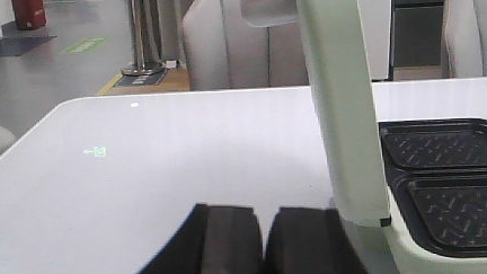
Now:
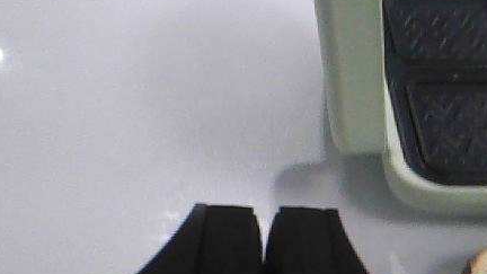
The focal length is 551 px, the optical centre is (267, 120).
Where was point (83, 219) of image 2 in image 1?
out of view
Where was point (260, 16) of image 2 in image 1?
[264, 160]
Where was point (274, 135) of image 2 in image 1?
hidden
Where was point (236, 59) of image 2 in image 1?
[241, 192]
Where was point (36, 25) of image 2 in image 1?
[51, 175]
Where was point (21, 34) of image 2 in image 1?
[36, 182]
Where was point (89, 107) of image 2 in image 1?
[95, 235]
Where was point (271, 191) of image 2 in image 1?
out of view
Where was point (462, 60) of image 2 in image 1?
[458, 167]
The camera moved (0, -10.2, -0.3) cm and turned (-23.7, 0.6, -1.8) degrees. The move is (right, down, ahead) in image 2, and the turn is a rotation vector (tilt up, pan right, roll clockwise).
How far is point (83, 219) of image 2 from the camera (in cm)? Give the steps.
Match in image 1: out of view, so can't triangulate
Estimated depth ≈ 42.3 cm
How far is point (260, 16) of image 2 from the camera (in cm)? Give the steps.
Match in image 1: (264, 160)
Lens distortion: small
With the camera's turn undone = (264, 160) rotated by (23.7, -0.6, 1.8) degrees = (260, -76)
Disparity in y = -76 - 16 = -92 px
Pixels from centre = -76 - 120 = -196 px
Depth = (focal length * move down - pixels from centre * move ahead) / disparity = (551 * (-10.2) - (-196) * (-0.3)) / (-92) = (-5620.2 - 58.8) / (-92) = -5679 / (-92) = 61.7 cm
